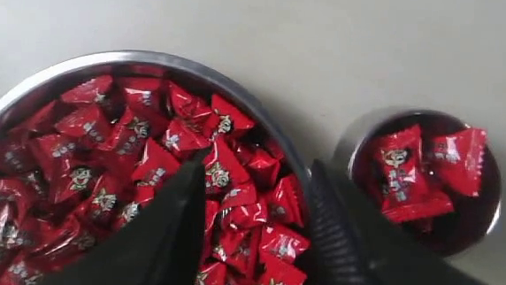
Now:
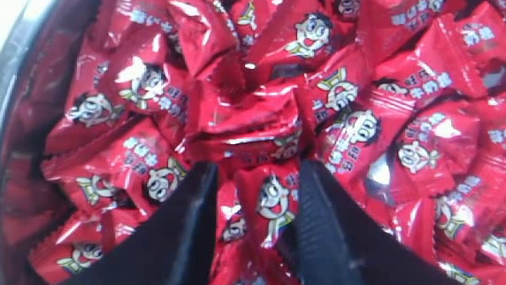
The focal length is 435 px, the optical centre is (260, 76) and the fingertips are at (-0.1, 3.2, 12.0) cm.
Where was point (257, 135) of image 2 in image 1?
[61, 244]
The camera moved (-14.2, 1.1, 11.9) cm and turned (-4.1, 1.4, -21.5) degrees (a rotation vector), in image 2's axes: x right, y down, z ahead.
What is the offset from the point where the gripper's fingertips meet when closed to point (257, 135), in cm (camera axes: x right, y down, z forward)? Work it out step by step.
In image 1: (61, 244)
Lens distortion: small
Without the rotation = (61, 244) rotated by (4.1, -1.4, 21.5) degrees = (10, 127)
Disparity in x = 10 - 257 = -247 px
Pixels from centre = 10 - 260 = -250 px
Depth = (focal length * move right - pixels from centre * move ahead) / disparity = (435 * (-14.2) - (-250) * 11.9) / (-247) = (-6177 - (-2975)) / (-247) = -3202 / (-247) = 13.0 cm
Right of the camera = (x - centre x) * depth / focal length = (257 - 260) * 13.0 / 435 = -0.1 cm
Down from the camera = (y - centre y) * depth / focal length = (135 - 76) * 13.0 / 435 = 1.8 cm
From the fingertips = (right, down, depth) - fingertips = (-0.1, 1.8, 13.0) - (-0.1, 3.2, 12.0) = (0.0, -1.4, 1.0) cm
Would closing now pinch that exact spot? maybe
